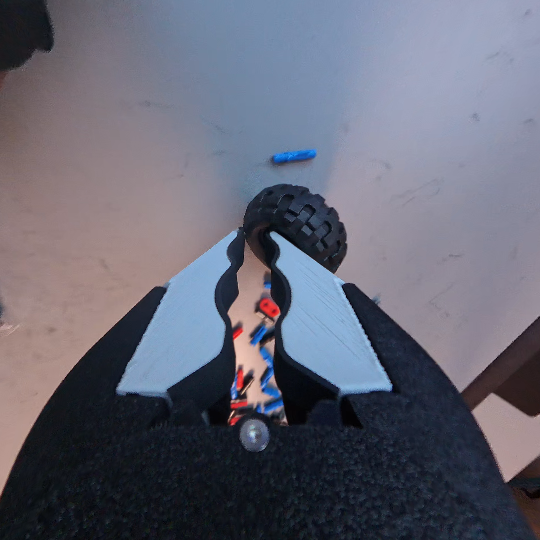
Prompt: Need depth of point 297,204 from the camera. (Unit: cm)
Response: approximately 12.9 centimetres

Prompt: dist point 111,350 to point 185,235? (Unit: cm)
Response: approximately 9.8 centimetres

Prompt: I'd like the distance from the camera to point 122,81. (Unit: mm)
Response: approximately 124 millimetres

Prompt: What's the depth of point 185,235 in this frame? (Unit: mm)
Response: approximately 159 millimetres

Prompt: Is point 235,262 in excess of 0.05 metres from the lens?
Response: yep

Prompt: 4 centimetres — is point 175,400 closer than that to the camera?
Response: nope

